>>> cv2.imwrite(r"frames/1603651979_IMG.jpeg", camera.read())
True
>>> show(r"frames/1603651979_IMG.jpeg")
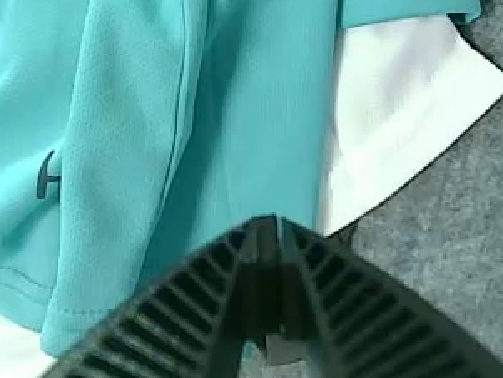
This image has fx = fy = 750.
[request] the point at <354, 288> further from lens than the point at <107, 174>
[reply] No.
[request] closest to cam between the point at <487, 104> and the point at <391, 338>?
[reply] The point at <391, 338>.
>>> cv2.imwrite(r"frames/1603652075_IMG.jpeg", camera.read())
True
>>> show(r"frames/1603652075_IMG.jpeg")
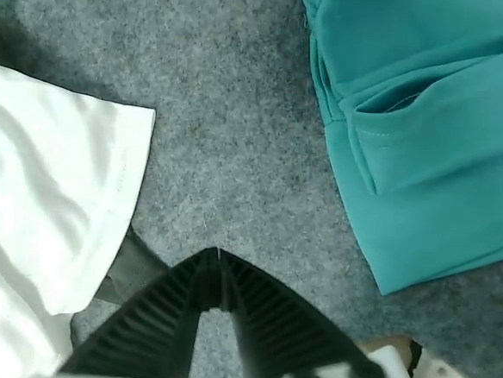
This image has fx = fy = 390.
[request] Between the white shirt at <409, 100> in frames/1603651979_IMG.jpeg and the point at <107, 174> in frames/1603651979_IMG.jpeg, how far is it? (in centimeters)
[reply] About 10.1 cm.
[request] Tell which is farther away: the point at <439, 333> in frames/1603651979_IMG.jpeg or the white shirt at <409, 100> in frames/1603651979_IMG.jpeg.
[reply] The white shirt at <409, 100> in frames/1603651979_IMG.jpeg.
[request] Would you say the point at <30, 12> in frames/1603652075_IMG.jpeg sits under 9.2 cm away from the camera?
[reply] No.
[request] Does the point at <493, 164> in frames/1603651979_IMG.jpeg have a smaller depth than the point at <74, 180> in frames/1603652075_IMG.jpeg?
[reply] No.
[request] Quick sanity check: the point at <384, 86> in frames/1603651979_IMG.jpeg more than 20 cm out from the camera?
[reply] Yes.
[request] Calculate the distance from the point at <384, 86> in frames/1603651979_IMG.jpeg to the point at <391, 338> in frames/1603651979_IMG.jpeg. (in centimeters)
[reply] About 15.8 cm.
